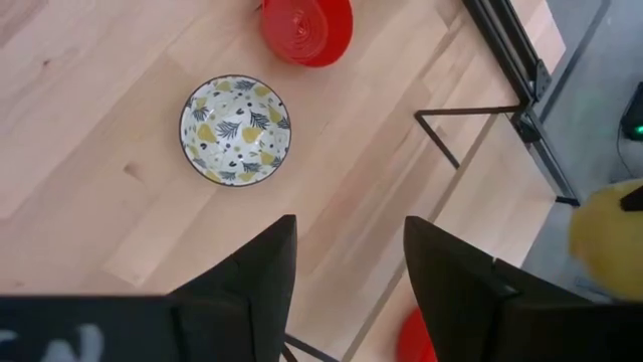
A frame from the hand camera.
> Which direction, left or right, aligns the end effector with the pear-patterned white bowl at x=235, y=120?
Left
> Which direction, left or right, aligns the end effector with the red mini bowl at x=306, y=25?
Left
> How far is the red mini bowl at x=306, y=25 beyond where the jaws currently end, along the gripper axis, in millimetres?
About 378 millimetres
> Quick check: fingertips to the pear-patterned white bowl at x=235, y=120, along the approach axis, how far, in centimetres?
About 29.9 centimetres
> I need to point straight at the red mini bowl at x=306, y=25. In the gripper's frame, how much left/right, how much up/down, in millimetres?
27 millimetres left, 98 millimetres up
